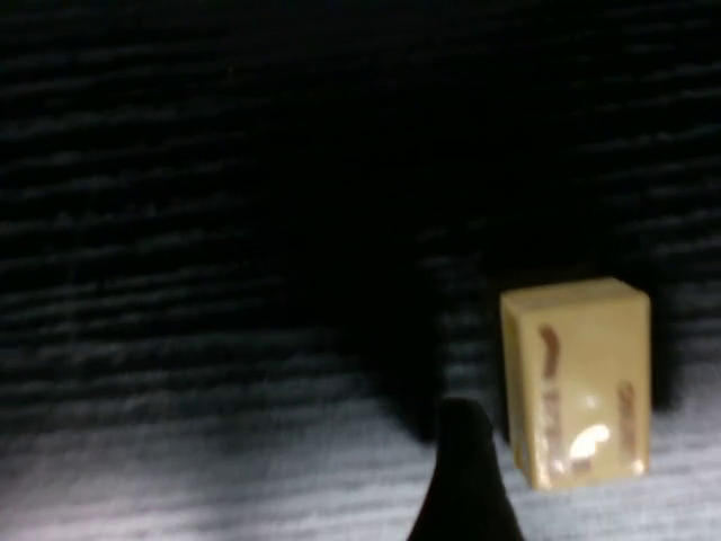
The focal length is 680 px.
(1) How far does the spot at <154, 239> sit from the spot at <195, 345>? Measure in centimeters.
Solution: Looks like 2.2 cm.
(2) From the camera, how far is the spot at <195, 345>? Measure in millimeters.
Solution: It's about 135 mm away.
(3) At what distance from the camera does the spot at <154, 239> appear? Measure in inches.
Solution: Estimated at 5.1 in.
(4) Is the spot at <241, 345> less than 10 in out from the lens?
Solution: Yes
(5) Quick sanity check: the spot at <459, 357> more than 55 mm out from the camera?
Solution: Yes
